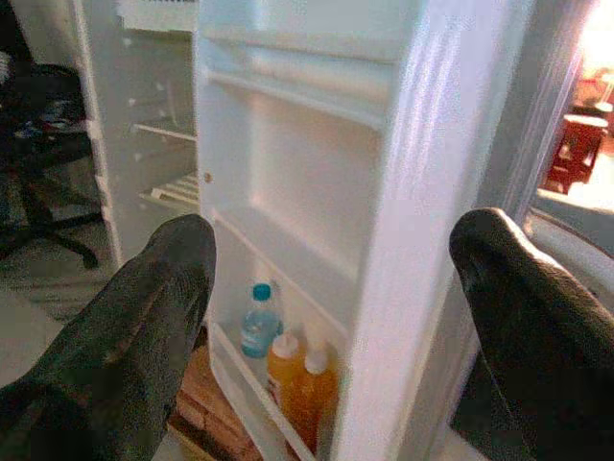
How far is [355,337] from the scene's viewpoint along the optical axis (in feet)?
0.966

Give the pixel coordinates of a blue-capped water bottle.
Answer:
(259, 322)

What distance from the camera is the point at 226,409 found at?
0.772 meters

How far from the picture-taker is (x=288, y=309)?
577 millimetres

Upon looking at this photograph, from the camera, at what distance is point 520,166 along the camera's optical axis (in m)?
0.253

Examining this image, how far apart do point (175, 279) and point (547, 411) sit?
0.070m

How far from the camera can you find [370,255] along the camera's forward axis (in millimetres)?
260

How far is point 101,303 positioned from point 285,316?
53.4cm

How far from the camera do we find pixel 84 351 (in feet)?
0.188

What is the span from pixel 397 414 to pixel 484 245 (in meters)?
0.312

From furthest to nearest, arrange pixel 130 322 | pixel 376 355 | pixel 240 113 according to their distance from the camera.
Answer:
pixel 240 113, pixel 376 355, pixel 130 322

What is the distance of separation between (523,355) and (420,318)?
0.759ft

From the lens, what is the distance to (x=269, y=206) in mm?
548

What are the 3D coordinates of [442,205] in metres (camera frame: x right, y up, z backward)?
(0.089, 0.014, -0.252)

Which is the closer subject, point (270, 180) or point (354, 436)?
point (354, 436)

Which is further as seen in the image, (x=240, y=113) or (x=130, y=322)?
(x=240, y=113)

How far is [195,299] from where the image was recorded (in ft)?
0.277

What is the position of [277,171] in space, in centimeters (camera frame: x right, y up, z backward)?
(-3.7, 7.3, -51.2)
